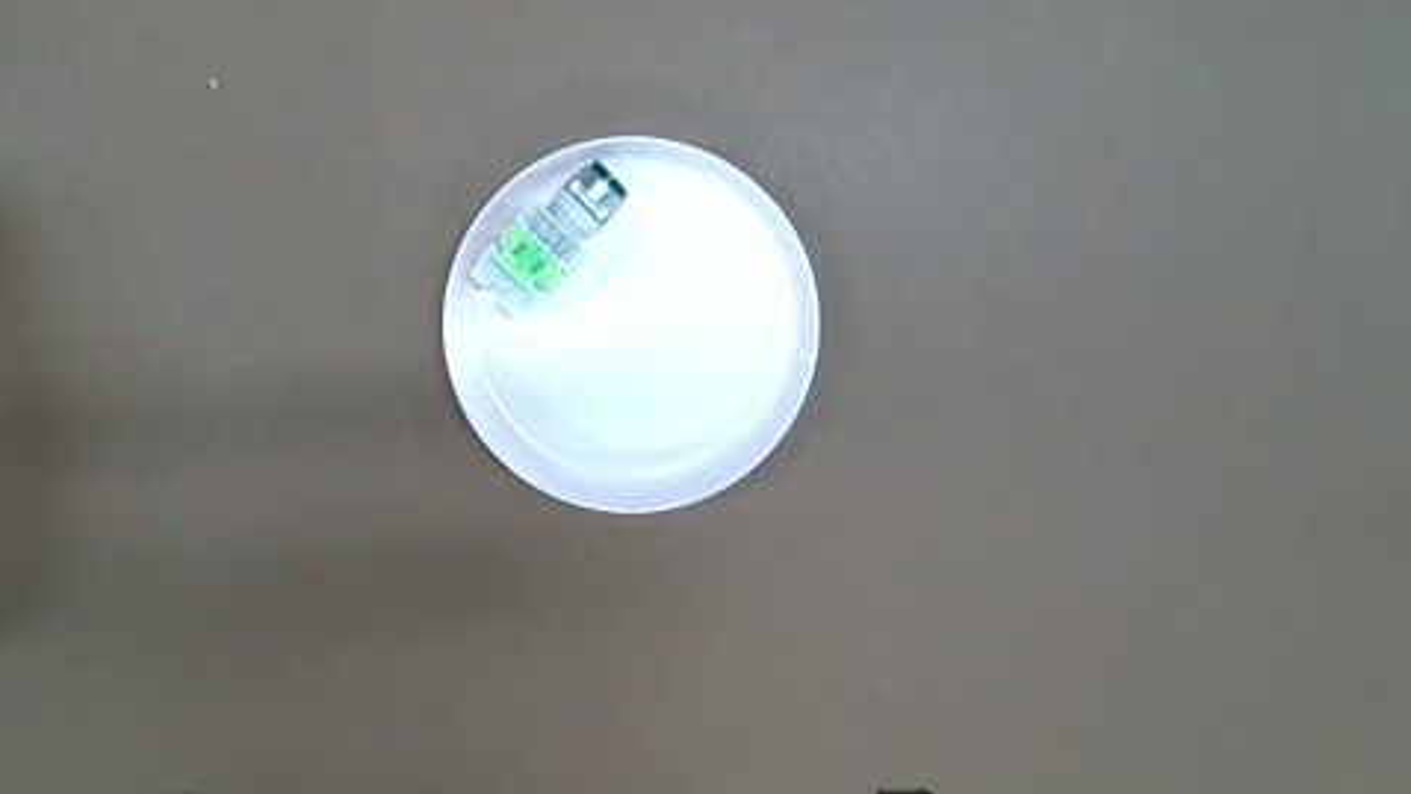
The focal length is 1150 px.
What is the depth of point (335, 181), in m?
0.571
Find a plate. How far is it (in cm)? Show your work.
Location: (630, 397)
Edges: (444, 324), (819, 324)
Span in pixels = 819 − 444 = 375 px
Real span ≈ 18.5 cm
Distance from the camera = focal length × real span / span in pixels = 1150 × 18.5 / 375 = 56.7 cm
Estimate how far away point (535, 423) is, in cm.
58.0
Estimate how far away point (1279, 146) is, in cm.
55.9
